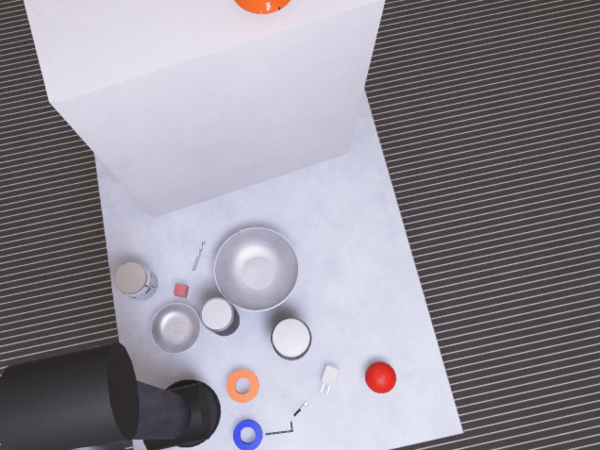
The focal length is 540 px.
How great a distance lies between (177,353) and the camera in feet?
3.60

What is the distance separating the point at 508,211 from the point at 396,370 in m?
1.21

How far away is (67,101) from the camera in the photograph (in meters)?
0.70

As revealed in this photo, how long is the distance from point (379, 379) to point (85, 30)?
0.80 meters

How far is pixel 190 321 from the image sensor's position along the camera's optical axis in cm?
113.3

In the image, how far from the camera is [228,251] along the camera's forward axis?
115.3 cm

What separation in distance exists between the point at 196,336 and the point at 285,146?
43.4cm

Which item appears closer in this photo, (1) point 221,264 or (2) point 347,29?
(2) point 347,29

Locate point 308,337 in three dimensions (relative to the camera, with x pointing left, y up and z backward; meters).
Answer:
(-0.017, -0.212, -1.012)

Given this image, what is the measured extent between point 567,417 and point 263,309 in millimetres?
1378

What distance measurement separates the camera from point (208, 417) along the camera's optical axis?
0.98m

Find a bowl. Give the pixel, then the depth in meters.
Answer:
(175, 328), 1.129 meters

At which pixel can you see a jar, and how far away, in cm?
(291, 339), 101.0 cm

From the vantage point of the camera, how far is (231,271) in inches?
45.58

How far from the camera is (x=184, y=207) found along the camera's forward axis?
1.20 m

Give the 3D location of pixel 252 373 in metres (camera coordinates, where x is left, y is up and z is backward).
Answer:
(0.097, -0.303, -1.091)

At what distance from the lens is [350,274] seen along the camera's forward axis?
3.836 feet
